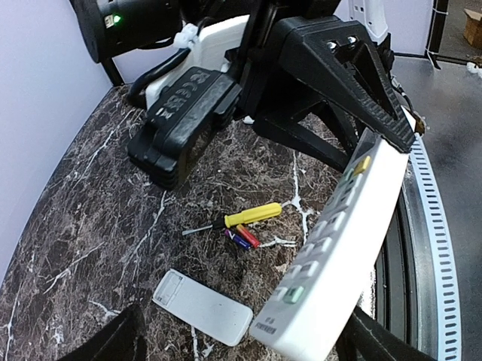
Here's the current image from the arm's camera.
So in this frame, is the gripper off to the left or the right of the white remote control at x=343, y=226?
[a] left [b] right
a

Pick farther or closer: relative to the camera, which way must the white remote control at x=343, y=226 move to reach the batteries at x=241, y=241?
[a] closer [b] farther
b

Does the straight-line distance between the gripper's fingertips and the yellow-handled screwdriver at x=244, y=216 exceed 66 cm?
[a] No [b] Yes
a

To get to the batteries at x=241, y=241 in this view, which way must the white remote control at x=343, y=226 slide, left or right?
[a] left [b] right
a

